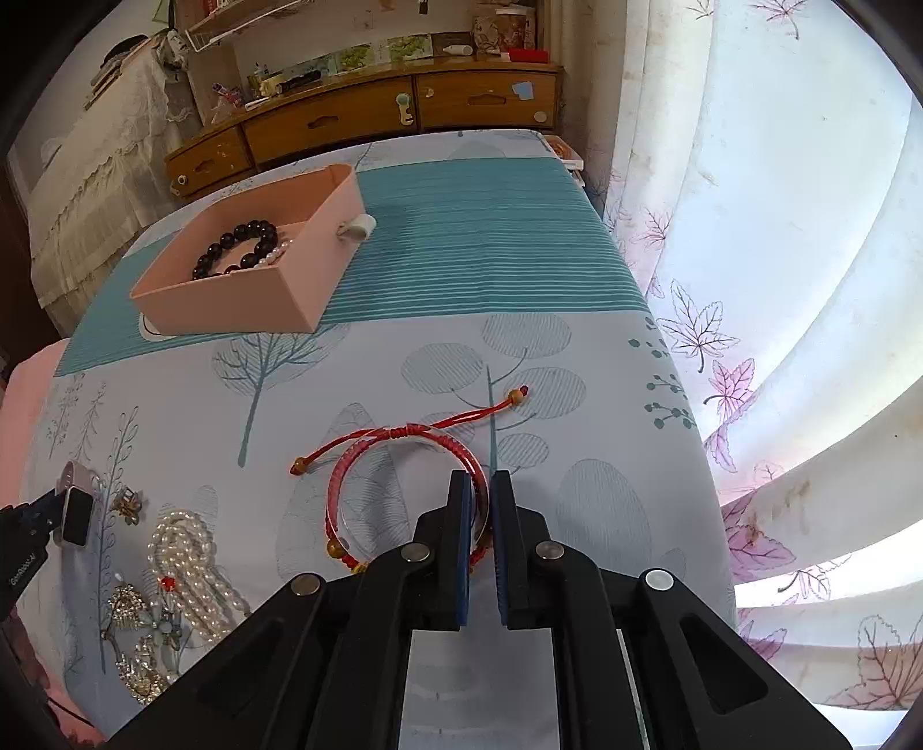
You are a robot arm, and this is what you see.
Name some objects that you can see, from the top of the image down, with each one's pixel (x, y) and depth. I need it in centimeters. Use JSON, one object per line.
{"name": "wooden drawer cabinet", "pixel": [372, 108], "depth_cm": 62.0}
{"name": "pink plastic box", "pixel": [310, 210], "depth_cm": 23.9}
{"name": "black bead bracelet", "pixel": [267, 235], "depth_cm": 22.2}

